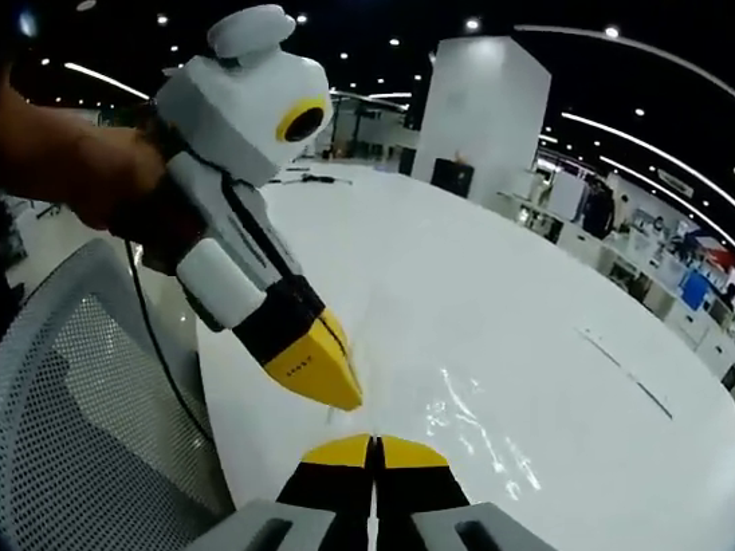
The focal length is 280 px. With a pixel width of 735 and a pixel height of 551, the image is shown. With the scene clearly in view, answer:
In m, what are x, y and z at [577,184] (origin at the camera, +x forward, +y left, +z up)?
(1.638, -1.570, 0.724)

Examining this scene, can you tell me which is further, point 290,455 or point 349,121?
point 349,121

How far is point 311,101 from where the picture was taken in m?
0.104

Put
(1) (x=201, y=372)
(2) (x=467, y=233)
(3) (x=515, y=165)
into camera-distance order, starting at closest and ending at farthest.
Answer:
1. (1) (x=201, y=372)
2. (2) (x=467, y=233)
3. (3) (x=515, y=165)

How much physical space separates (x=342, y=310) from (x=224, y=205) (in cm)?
29.1

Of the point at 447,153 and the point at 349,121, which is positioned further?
the point at 349,121

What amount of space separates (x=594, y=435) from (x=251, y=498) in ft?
1.244

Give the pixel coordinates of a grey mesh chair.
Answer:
(90, 409)

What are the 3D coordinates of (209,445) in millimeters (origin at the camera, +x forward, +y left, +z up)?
(194, 144, -151)

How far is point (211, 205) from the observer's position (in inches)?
3.44

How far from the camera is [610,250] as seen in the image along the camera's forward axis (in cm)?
146.5

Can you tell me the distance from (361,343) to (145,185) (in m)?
0.284

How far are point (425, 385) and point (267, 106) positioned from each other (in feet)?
0.929

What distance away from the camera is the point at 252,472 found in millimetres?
167

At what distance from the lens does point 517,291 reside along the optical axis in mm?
537

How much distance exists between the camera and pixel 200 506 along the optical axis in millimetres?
137

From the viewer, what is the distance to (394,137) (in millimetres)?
4534

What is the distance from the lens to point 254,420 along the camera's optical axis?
8.28 inches

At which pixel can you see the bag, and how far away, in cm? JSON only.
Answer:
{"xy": [479, 422], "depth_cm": 24.4}
